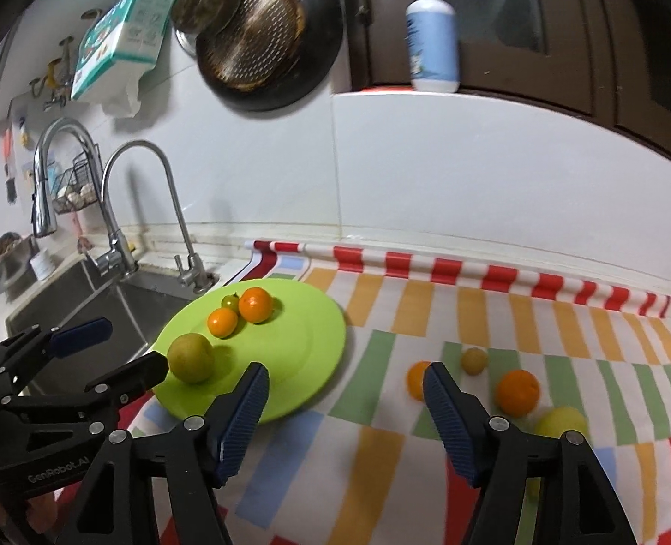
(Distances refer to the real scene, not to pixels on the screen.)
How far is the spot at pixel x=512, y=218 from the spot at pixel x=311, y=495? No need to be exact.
Approx. 370 mm.
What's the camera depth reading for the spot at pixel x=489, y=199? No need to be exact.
Approx. 311 mm.
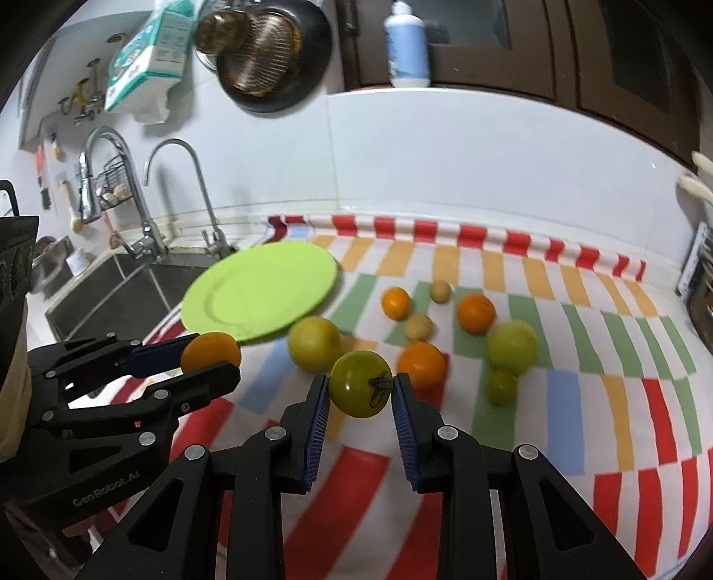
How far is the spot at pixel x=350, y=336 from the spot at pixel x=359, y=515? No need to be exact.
Approx. 175 mm.
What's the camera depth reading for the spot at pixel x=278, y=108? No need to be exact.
Approx. 356 mm.
